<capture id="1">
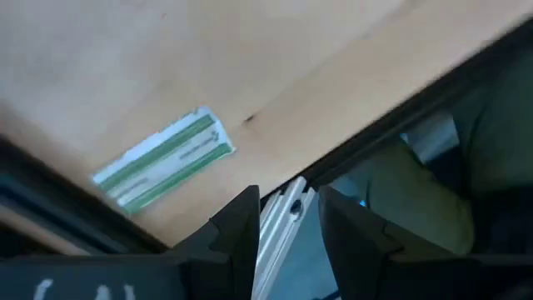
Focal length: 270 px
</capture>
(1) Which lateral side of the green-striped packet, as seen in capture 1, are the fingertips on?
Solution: right
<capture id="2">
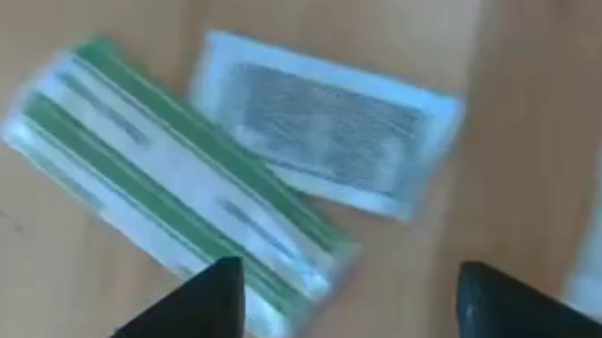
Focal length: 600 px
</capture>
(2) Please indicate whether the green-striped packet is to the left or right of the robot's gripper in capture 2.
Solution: left
